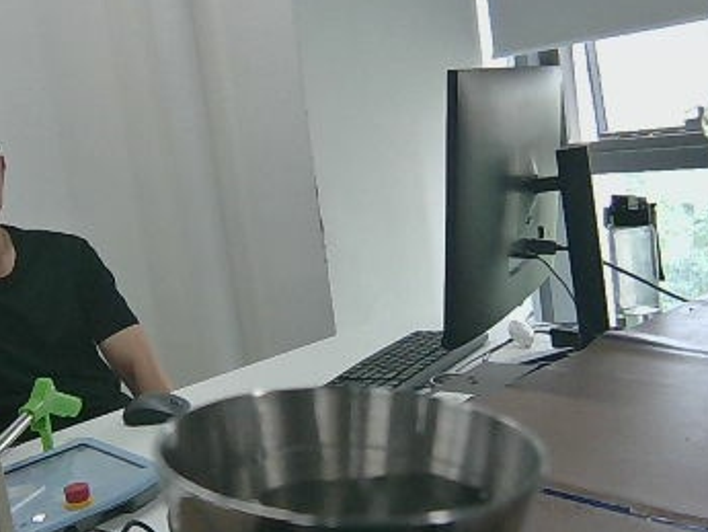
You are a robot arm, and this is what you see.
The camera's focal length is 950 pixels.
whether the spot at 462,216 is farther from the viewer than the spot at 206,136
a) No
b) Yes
a
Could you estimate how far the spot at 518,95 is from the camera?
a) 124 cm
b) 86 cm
a
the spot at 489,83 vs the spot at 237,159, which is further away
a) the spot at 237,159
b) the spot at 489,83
a
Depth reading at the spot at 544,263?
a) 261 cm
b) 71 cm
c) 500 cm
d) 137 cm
d
